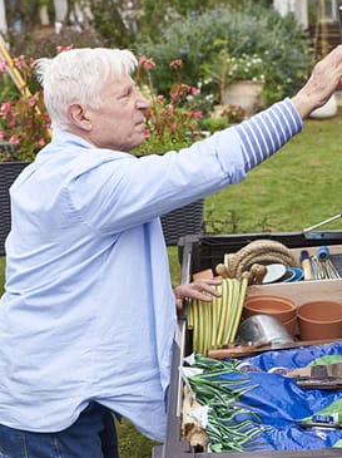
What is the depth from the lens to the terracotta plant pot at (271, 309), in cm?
322.7
